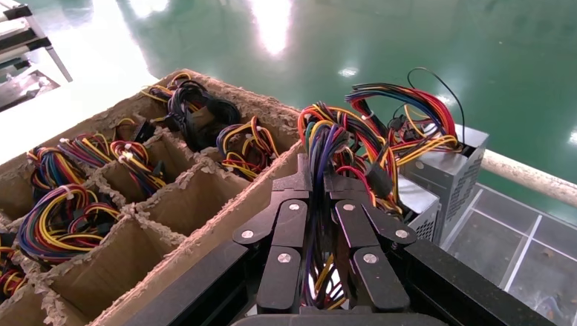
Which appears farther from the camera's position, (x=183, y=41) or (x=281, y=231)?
(x=183, y=41)

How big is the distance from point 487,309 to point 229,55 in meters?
2.54

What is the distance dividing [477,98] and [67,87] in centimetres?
192.3

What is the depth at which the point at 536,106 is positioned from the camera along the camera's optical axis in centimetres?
169.4

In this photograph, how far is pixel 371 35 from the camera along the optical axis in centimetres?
243.9

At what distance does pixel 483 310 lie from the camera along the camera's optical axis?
0.07 metres

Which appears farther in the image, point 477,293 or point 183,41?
point 183,41

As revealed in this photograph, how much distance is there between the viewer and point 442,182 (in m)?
0.34

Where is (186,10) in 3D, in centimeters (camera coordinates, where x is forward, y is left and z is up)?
(312.2, 98.7, 147.2)

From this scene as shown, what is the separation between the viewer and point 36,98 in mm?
986

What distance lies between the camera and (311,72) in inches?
85.10

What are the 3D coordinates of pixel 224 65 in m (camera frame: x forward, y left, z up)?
(2.318, 0.455, 0.697)

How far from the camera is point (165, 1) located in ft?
10.97

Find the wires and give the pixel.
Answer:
[333, 149]

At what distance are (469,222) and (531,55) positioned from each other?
2234mm

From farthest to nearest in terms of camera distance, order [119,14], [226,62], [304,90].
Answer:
[119,14], [226,62], [304,90]

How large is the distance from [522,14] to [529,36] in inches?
14.85

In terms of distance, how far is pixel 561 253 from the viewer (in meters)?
0.36
